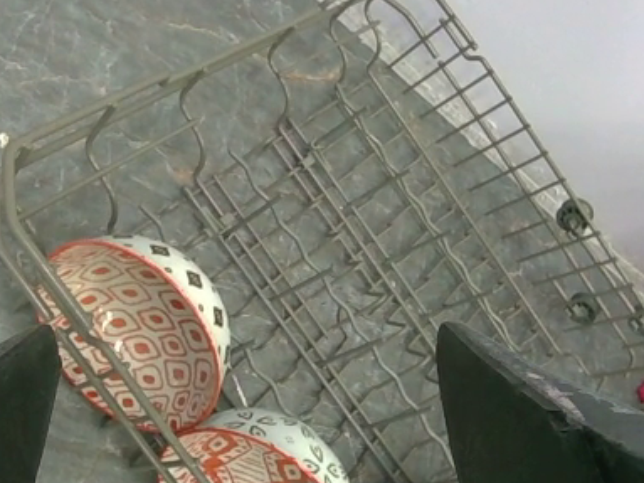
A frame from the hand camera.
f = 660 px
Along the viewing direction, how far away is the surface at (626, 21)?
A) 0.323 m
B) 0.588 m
B) 0.588 m
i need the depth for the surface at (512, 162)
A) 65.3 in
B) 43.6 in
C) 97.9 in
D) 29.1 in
D) 29.1 in
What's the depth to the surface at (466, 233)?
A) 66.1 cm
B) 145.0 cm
A) 66.1 cm
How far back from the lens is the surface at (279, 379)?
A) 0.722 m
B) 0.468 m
B) 0.468 m
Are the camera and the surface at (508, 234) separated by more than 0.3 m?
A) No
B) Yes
B) Yes
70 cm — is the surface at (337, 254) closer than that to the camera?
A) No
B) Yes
B) Yes
